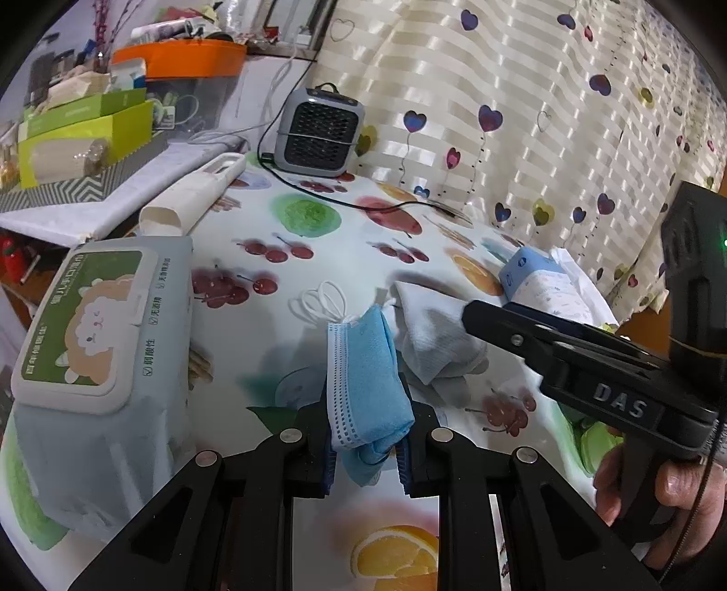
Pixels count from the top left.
<question>Let me know the depth of the tabletop at pixel (317, 254).
Options: 0.130m | 0.496m | 0.254m | 0.969m</question>
<answer>0.254m</answer>
<question>So is the sock at pixel (435, 336) further from the camera than 0.08m, would you say?
Options: No | Yes</question>
<answer>Yes</answer>
<question>What's the range from the camera to point (578, 369)?
Options: 0.136m | 0.075m | 0.042m | 0.245m</question>
<answer>0.075m</answer>
<question>I need the actual distance from the sock at pixel (435, 336) to the tabletop at pixel (317, 254), not the on-screen one.
Options: 0.141m | 0.273m | 0.529m</question>
<answer>0.141m</answer>
<question>Give the depth of the folded blue face mask at pixel (368, 382) relative to the camera.
Options: 0.201m | 0.092m | 0.440m | 0.960m</question>
<answer>0.092m</answer>
<question>how much farther is point (410, 257) compared to point (203, 441)
Options: 0.187m | 0.338m</question>
<answer>0.187m</answer>
<question>Give me the depth of point (544, 233).
Options: 1.404m | 0.646m | 0.297m | 0.137m</question>
<answer>0.646m</answer>
<question>Are the camera and point (287, 308) separated by more than 0.3m?
Options: Yes | No</question>
<answer>No</answer>
